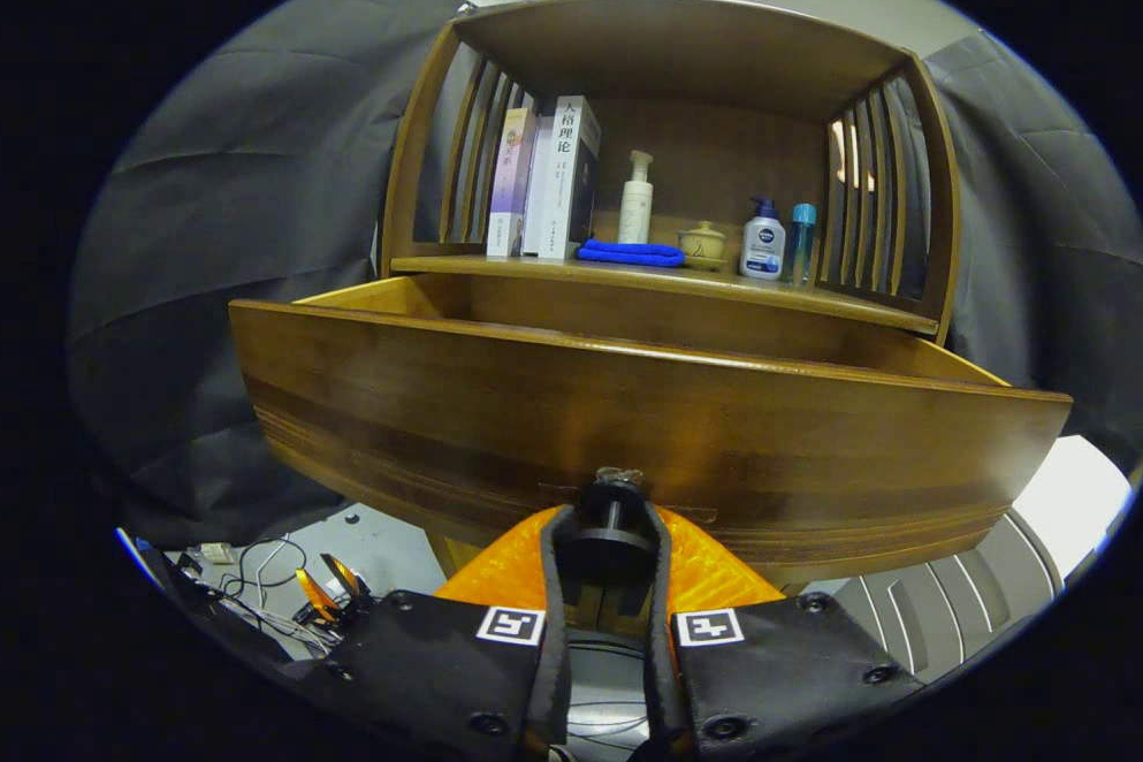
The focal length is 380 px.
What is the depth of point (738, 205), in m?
0.561
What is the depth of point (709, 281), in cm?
29.1
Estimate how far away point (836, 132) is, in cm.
44.3
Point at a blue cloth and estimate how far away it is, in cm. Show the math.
Pixel: (626, 253)
Edge pixels: (578, 249), (684, 257)
Size in pixels = √((684 - 578)² + (257 - 249)²) = 106 px
Physical size ≈ 13.6 cm
Distance = focal length × physical size / size in pixels = 380 × 13.6 / 106 = 48.8 cm
